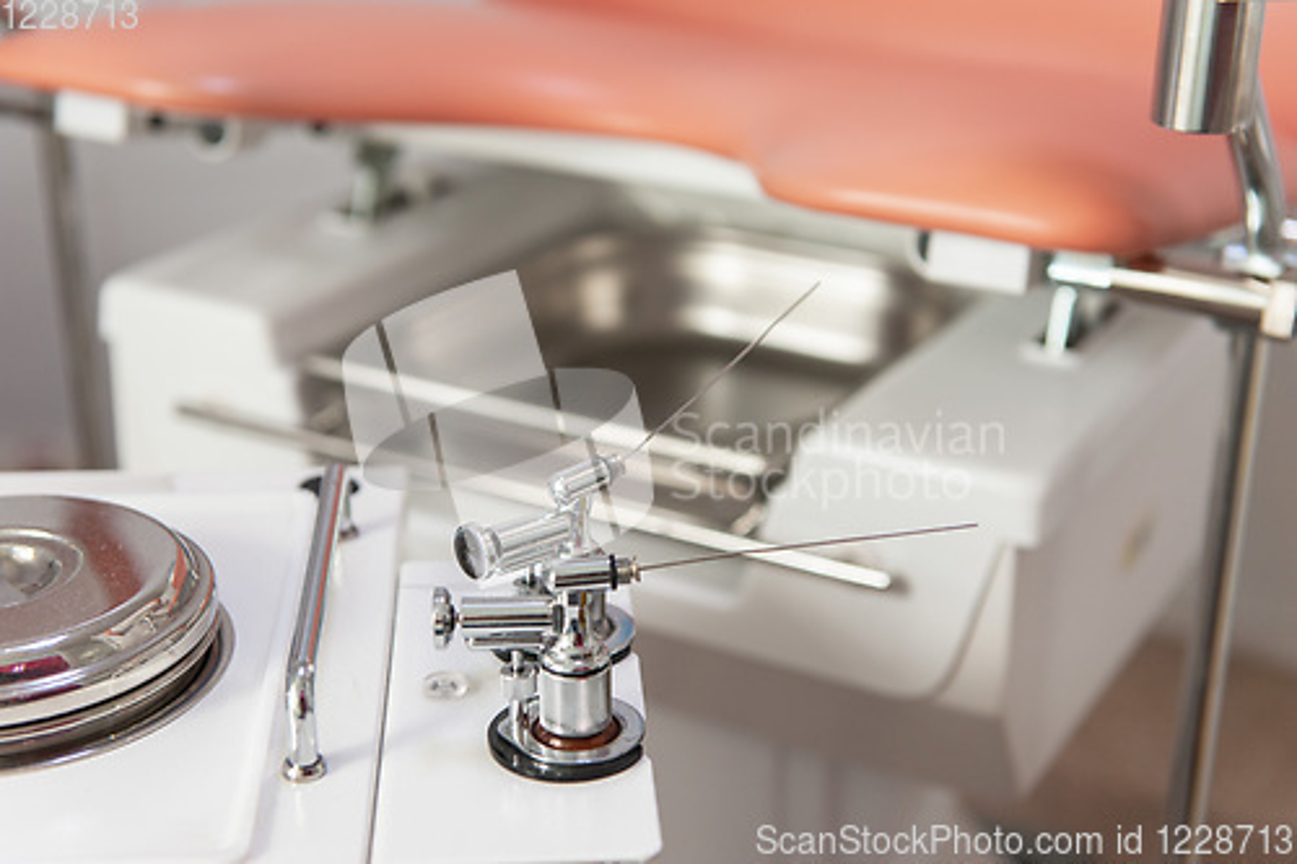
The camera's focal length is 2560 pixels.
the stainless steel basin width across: 28 centimeters
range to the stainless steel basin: 182 centimeters
